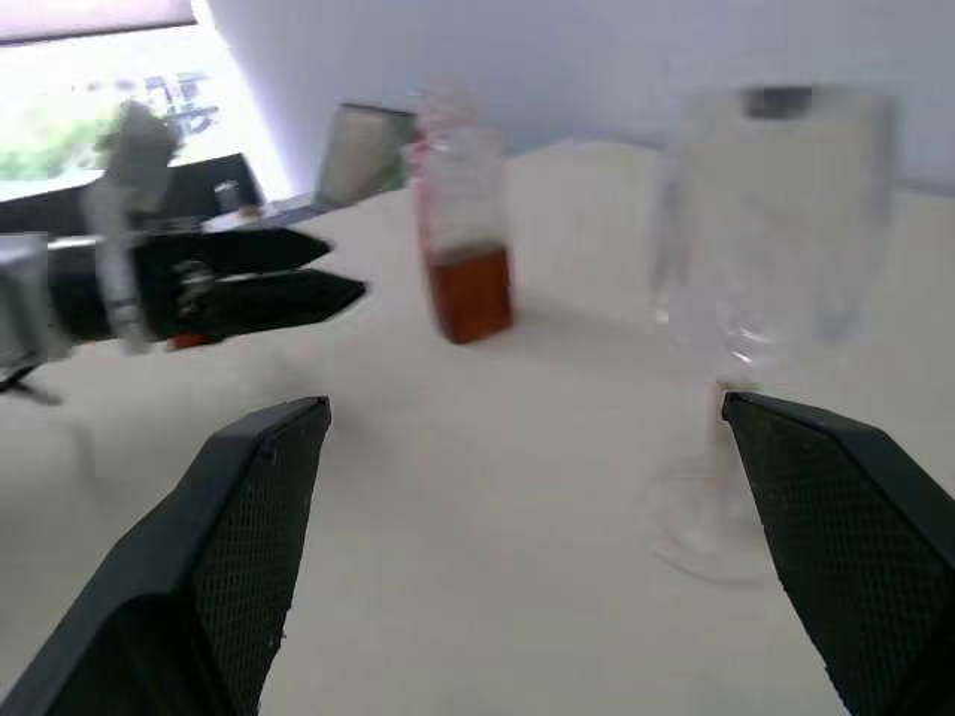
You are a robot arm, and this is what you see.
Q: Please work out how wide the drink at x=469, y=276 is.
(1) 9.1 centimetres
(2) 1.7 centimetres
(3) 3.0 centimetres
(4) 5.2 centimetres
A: 4
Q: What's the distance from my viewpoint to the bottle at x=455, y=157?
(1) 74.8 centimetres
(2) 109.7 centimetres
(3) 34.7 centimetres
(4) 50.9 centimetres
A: 3
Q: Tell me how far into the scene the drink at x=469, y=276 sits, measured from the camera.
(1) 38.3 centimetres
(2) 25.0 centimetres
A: 1
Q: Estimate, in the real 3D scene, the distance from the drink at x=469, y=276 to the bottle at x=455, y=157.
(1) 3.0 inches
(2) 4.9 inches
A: 1
